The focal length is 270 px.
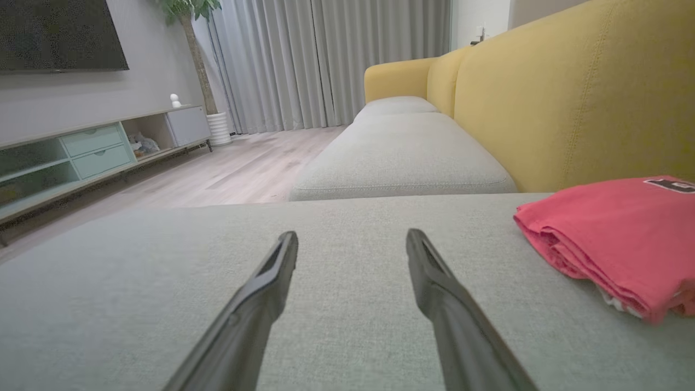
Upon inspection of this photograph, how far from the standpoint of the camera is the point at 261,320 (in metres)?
0.070

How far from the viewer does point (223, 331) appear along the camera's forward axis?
0.203 feet

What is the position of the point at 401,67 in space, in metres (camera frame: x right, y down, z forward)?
(0.523, -1.228, 2.675)

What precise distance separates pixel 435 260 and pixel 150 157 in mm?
2777

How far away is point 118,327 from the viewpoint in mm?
236

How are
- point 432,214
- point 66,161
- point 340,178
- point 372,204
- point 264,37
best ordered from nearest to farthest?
point 432,214 → point 372,204 → point 340,178 → point 66,161 → point 264,37

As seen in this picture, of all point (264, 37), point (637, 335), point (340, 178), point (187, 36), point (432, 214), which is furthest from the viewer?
point (264, 37)

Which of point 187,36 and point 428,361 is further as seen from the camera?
point 187,36

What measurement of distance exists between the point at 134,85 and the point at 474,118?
293.6 cm

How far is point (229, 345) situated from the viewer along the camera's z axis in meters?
0.059

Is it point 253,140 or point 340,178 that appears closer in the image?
point 340,178

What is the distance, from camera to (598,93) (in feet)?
1.529

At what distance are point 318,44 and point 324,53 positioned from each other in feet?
0.423

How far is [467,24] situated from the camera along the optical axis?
2434 millimetres

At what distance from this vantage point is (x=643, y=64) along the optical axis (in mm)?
430

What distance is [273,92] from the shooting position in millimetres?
3835

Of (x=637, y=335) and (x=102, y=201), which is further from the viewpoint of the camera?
(x=102, y=201)

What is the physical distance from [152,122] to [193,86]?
94.2cm

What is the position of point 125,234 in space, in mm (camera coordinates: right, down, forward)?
(-362, 63, 429)

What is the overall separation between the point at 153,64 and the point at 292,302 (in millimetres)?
3427

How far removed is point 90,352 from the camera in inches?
8.48

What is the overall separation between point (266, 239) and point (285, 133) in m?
3.487

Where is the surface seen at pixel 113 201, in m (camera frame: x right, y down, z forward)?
(-1.606, 0.041, 1.816)
